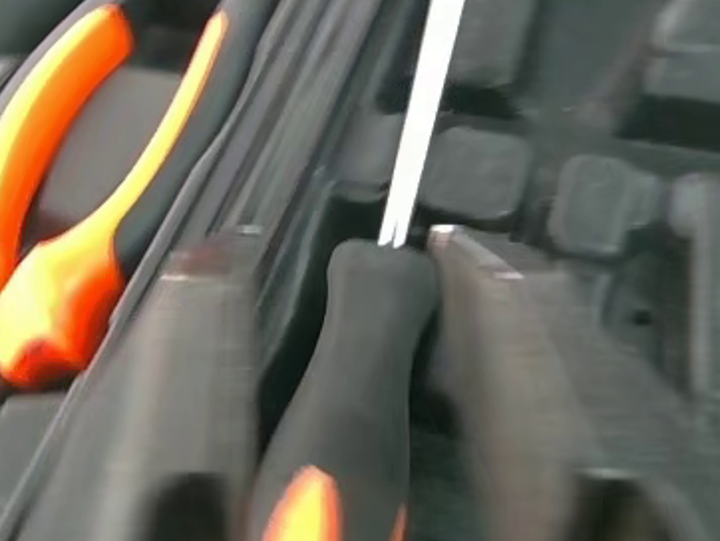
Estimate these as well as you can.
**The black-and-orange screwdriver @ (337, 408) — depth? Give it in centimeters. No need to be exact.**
12 centimeters

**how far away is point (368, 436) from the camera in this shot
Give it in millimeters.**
115 millimeters

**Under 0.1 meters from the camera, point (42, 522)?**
yes

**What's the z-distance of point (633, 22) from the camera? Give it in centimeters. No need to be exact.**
17 centimeters

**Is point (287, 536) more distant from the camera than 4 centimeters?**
yes

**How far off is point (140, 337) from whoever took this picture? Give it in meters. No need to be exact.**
0.08 meters

